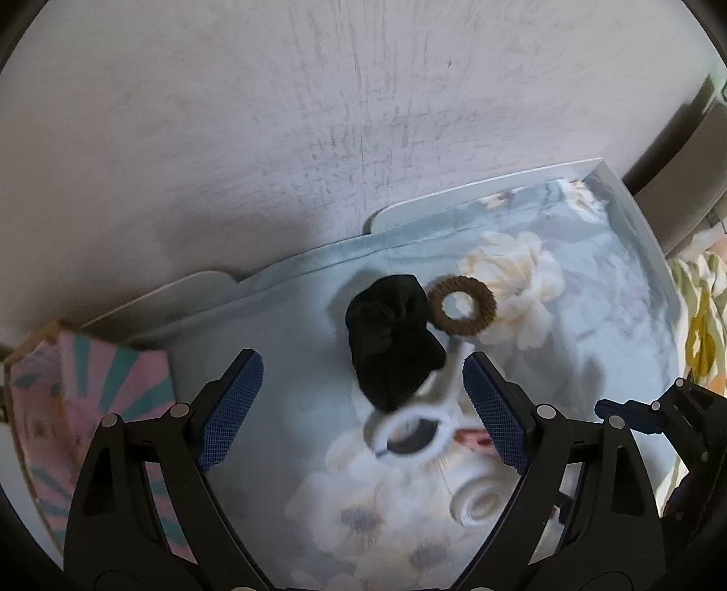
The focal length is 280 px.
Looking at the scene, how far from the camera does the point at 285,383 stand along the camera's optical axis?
0.167 m

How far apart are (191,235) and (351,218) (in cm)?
10.2

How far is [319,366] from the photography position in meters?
0.171

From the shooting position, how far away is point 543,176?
18.4 centimetres

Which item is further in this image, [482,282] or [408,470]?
[482,282]

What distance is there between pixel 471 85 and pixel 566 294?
17.5 cm

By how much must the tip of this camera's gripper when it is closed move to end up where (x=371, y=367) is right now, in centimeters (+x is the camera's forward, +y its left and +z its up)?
(1.9, -0.5, -0.7)

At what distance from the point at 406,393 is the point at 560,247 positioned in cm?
18.4

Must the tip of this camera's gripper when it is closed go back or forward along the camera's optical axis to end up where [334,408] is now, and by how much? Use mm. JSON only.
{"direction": "forward", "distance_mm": 31}

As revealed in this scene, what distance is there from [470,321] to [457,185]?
93 mm

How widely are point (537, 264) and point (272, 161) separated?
20.3 cm

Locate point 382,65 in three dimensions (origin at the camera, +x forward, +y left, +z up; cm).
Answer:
(8.6, -0.8, 9.2)

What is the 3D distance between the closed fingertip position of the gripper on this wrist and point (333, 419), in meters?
0.056

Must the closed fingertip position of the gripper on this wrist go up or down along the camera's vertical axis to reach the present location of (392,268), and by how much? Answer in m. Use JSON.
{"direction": "up", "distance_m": 0.050}

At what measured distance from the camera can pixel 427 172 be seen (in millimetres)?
158

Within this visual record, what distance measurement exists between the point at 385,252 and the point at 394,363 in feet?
0.266

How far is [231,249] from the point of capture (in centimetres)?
16.7

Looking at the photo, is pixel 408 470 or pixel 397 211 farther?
pixel 397 211

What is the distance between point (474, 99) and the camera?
4.31 inches

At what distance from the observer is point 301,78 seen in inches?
3.31

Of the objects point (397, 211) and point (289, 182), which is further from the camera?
point (397, 211)

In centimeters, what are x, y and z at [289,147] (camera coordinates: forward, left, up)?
(11.5, 3.4, 6.7)

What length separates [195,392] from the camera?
16.4cm

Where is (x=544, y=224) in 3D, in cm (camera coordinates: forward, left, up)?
(20.6, -16.0, 5.9)

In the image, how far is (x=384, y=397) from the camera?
0.148 meters
